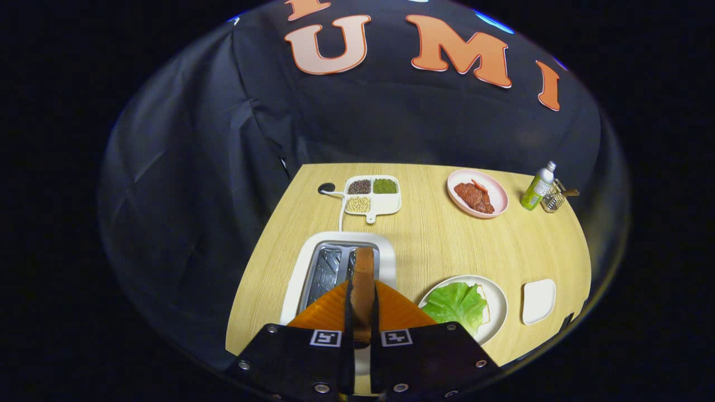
<question>Depth estimate for the round white plate at (499, 306), please. (in m)</question>
<answer>0.234</answer>
<question>Compared with the black plug at (327, 188), is point (396, 335) closer to the camera?</question>
<answer>yes</answer>
<question>How far off is the white toaster at (301, 271) from whoever took this picture, in m?</question>
<answer>0.192</answer>
<question>At what distance from the camera does the green leafy greens at (457, 304) appear, in m?</question>
<answer>0.255</answer>
<question>Who's farther from the camera here, point (218, 146) or point (400, 316)?</question>
<answer>point (218, 146)</answer>
